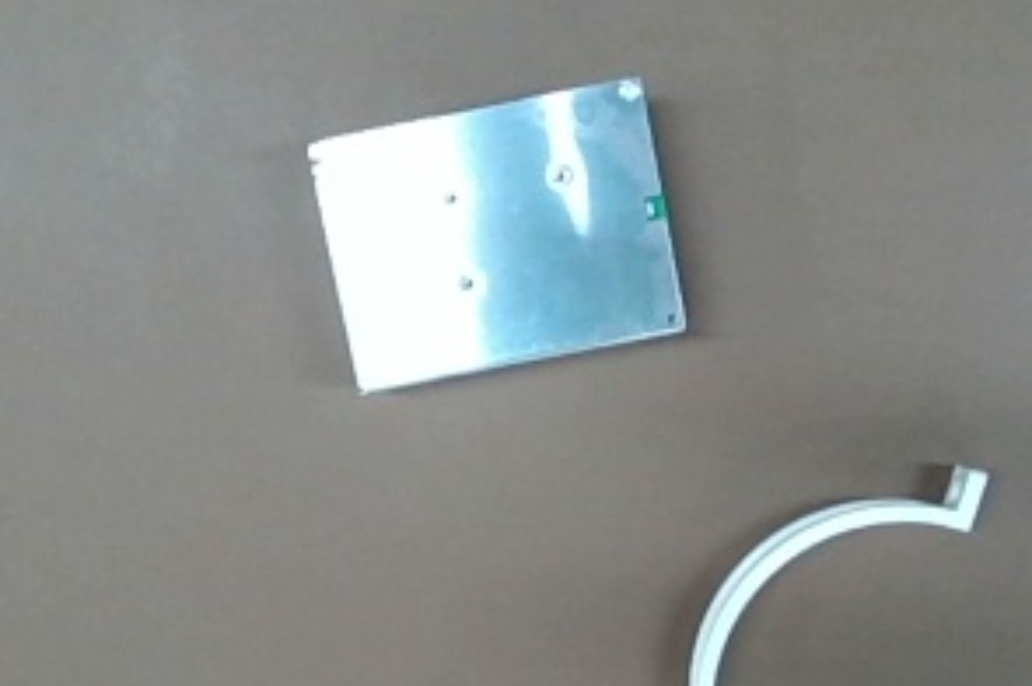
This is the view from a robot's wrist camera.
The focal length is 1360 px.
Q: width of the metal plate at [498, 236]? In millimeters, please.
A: 131 mm
